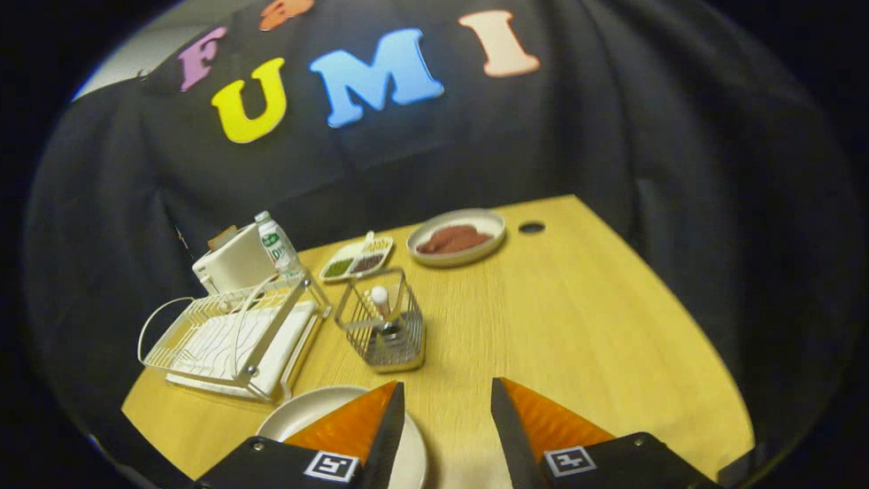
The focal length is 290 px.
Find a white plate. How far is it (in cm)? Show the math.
Position in the image: (481, 219)
Edges: (408, 248), (504, 227)
Size in the image = sqrt((504 - 408)^2 + (248 - 227)^2) = 98 px
Real size ≈ 20.3 cm
Distance from the camera = focal length * real size / size in the image = 290 * 20.3 / 98 = 60.1 cm
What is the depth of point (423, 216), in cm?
81.0
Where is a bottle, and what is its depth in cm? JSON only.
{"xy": [277, 245], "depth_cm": 55.5}
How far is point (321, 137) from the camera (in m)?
0.677
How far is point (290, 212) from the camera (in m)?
0.787
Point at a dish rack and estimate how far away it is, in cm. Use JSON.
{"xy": [218, 354], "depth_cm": 38.6}
